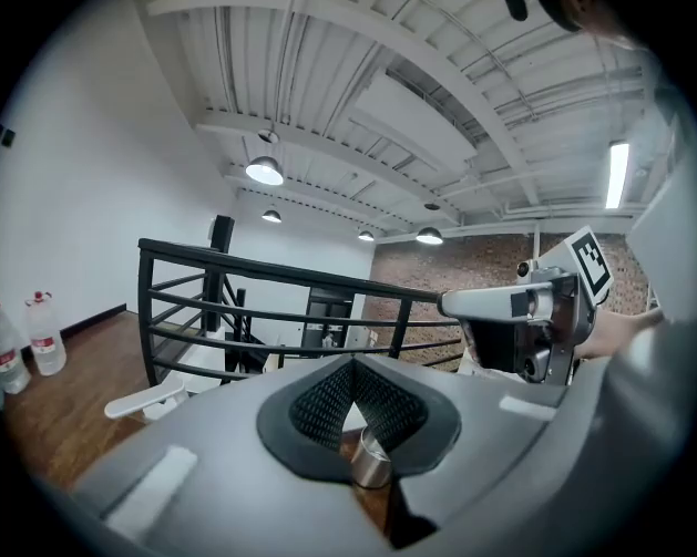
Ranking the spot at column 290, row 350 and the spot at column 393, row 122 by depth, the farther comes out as the spot at column 393, row 122.
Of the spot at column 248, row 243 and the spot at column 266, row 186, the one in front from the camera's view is the spot at column 266, row 186.
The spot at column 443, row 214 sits 3.5 m from the camera.
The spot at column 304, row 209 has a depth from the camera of 5.6 m.
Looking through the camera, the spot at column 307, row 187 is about 4.0 m away.
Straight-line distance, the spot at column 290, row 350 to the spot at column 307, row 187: 4.3 m.
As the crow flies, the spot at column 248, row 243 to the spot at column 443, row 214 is 5.8 m.
